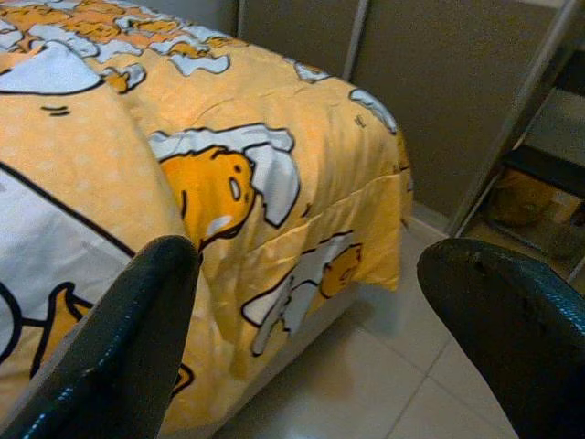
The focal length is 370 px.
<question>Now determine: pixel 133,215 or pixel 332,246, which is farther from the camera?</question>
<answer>That's pixel 332,246.</answer>
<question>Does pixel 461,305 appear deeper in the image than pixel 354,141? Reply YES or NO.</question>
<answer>NO.</answer>
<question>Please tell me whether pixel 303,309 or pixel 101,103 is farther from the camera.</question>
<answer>Pixel 303,309 is deeper.</answer>
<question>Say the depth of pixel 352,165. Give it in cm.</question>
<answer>Estimated at 62.6 centimeters.</answer>
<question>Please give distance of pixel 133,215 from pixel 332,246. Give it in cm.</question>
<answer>Estimated: 37.5 centimeters.</answer>
